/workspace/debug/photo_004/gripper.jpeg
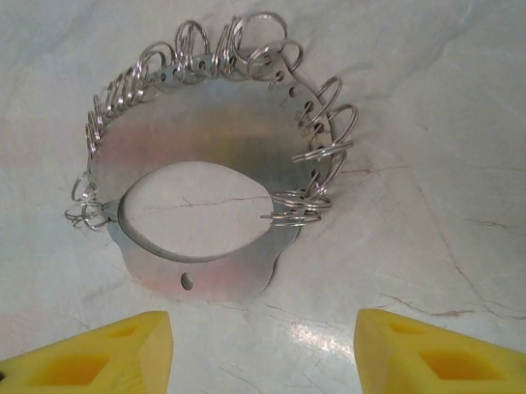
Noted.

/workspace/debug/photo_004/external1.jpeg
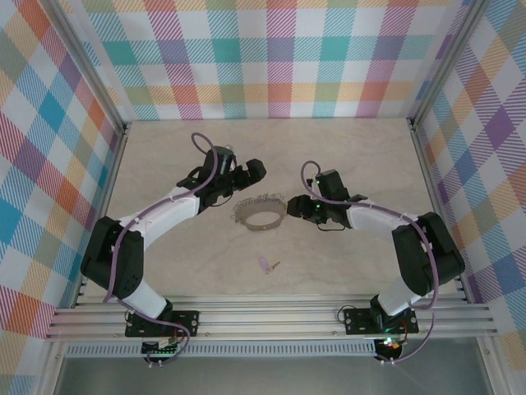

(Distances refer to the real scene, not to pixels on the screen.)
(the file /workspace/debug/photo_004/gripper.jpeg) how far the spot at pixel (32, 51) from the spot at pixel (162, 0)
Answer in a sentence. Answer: The actual distance between the spot at pixel (32, 51) and the spot at pixel (162, 0) is close to 16.8 centimetres.
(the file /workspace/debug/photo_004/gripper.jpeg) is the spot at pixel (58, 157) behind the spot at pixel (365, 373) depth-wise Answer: Yes
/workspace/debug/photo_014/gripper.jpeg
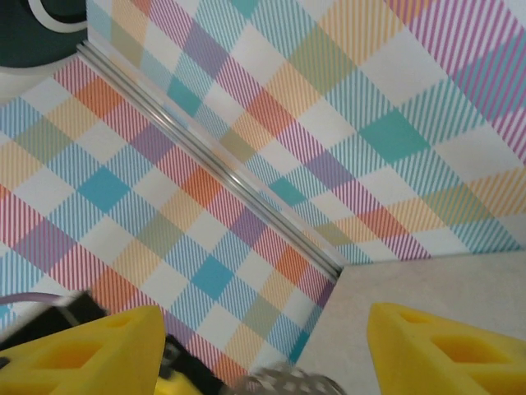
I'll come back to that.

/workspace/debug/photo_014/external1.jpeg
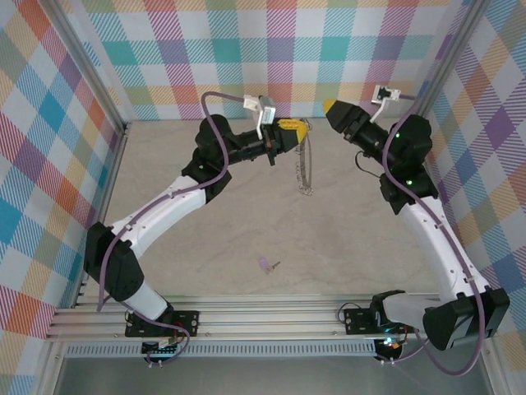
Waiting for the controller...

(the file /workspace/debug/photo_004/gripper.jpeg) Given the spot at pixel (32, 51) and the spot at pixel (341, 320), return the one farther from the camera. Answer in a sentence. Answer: Comparing the spot at pixel (32, 51) with the spot at pixel (341, 320), the object at greater depth is the spot at pixel (32, 51).
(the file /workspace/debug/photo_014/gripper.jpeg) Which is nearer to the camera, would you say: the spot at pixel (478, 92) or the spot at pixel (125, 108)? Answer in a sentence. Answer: Checking the spot at pixel (478, 92) against the spot at pixel (125, 108), the one with less depth is the spot at pixel (478, 92).
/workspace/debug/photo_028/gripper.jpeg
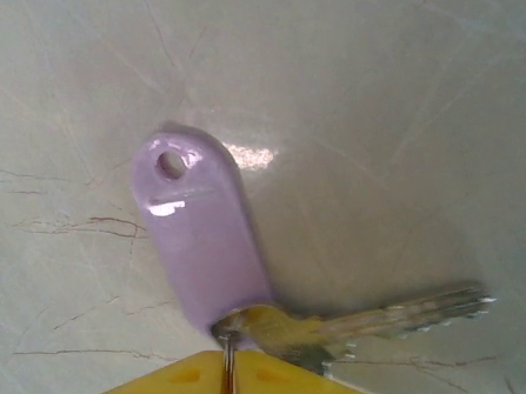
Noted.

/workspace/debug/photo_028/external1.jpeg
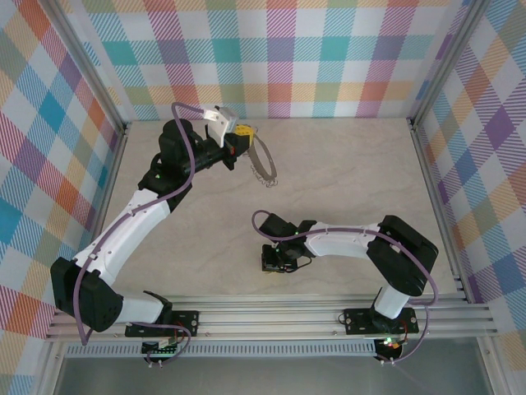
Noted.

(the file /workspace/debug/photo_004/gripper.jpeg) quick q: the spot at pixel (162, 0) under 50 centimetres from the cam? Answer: Yes
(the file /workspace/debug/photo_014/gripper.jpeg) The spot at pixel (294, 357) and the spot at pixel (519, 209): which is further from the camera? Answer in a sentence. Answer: Of the spot at pixel (294, 357) and the spot at pixel (519, 209), the more remote from the camera is the spot at pixel (294, 357).
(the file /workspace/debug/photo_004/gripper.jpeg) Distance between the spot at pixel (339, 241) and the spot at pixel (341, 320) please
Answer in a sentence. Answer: The spot at pixel (341, 320) lies at a distance from the spot at pixel (339, 241) of about 3.0 centimetres.
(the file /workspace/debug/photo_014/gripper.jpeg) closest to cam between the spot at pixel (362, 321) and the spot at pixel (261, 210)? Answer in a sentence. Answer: The spot at pixel (362, 321) and the spot at pixel (261, 210) differ in depth, and the closer of them is the spot at pixel (362, 321).
